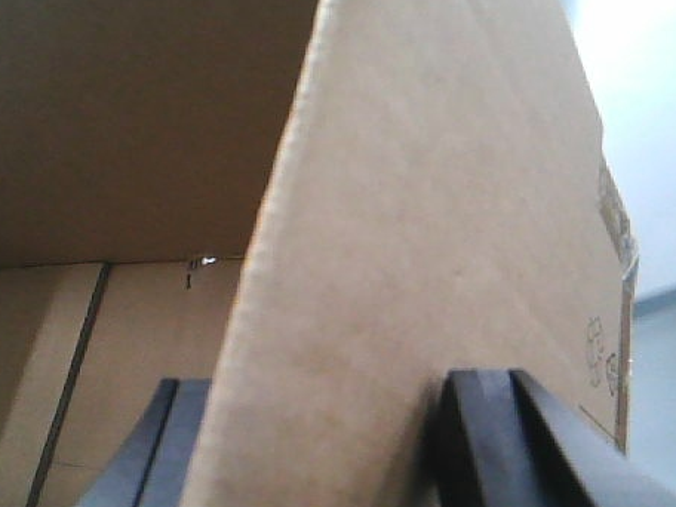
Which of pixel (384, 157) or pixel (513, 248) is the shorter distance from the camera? pixel (384, 157)
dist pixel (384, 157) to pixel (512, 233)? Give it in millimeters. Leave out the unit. 54
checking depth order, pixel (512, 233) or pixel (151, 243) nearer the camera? pixel (512, 233)
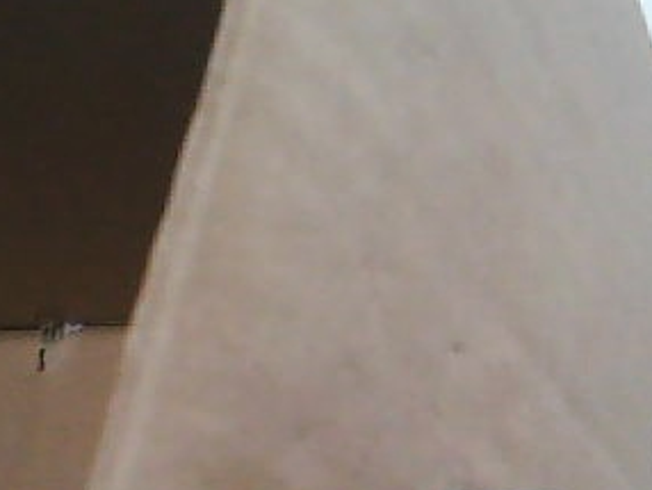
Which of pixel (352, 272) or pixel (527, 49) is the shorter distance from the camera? pixel (352, 272)
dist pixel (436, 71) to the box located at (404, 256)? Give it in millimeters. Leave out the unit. 21
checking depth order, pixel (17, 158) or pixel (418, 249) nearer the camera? pixel (418, 249)
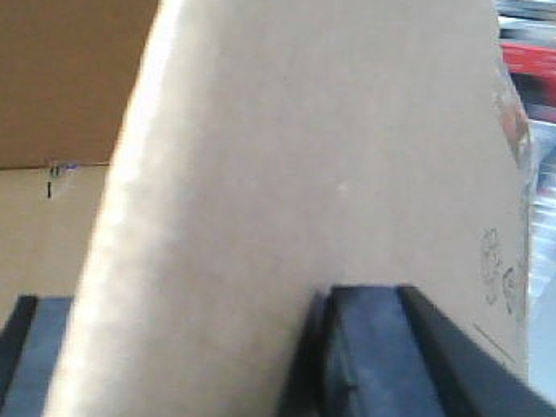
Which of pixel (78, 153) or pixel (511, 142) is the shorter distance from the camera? pixel (511, 142)
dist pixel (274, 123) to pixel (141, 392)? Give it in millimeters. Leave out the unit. 40
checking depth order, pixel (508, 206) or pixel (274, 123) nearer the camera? pixel (274, 123)
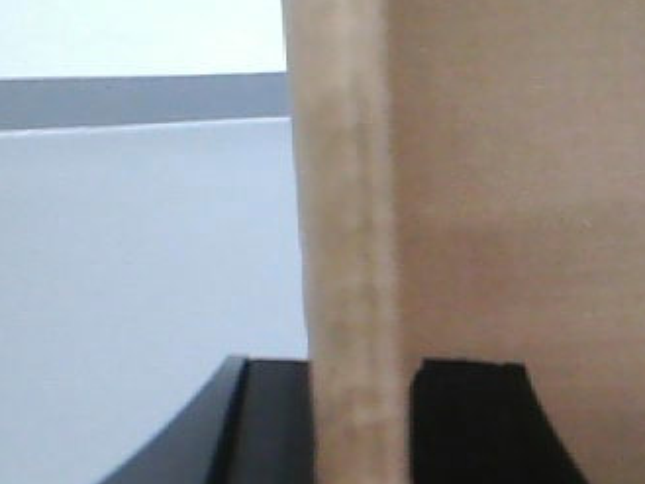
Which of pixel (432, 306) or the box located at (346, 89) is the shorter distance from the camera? box located at (346, 89)
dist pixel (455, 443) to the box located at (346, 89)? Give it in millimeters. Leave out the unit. 39
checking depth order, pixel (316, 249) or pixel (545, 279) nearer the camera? pixel (316, 249)
